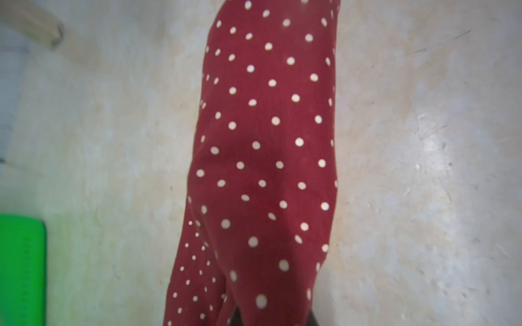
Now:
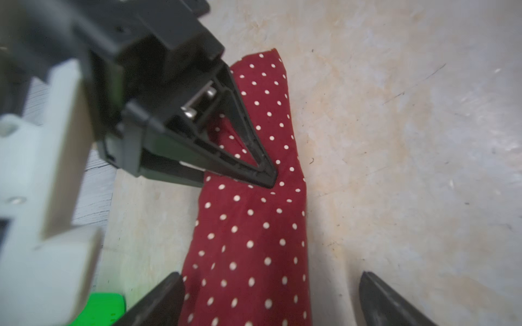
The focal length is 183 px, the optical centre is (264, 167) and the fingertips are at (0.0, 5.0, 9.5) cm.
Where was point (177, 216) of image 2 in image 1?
[129, 137]
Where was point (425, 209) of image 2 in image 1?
[414, 165]
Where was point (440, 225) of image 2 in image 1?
[423, 180]
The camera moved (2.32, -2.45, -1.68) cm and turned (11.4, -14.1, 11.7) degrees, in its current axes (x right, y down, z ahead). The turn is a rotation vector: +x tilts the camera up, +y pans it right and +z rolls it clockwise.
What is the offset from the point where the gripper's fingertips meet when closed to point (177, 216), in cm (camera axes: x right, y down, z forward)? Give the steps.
Match in image 1: (129, 137)
Lens distortion: small, but non-square pixels can throw off triangulation
Depth ≈ 24.0 cm
Right of the camera ≈ -11.5 cm
Down from the camera ≈ 6.0 cm
From the fingertips = (right, down, depth) - fingertips = (-11.5, 6.0, 24.0) - (0.0, 5.0, 9.5) = (-11.5, 1.0, 14.5) cm
Between the fingers? no
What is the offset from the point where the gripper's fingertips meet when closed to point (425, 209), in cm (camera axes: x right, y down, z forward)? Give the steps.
Match in image 1: (414, 165)
Lens distortion: small
With the camera's turn undone = (414, 165) rotated by (-11.4, 14.1, -11.7) degrees = (510, 161)
Disparity in x = 510 - 425 = 85 px
Pixels from centre = 510 - 264 = 246 px
Depth = (focal length * move right - pixels from centre * move ahead) / disparity = (183 * 2.32 - 246 * (-1.68)) / 85 = (424.56 - (-413.28)) / 85 = 837.84 / 85 = 9.9 cm
Right of the camera ≈ 8.7 cm
Down from the camera ≈ 2.1 cm
From the fingertips = (right, down, depth) - fingertips = (8.7, 2.1, 9.9) - (0.0, 5.0, 9.5) = (8.7, -2.9, 0.4) cm
Between the fingers? no
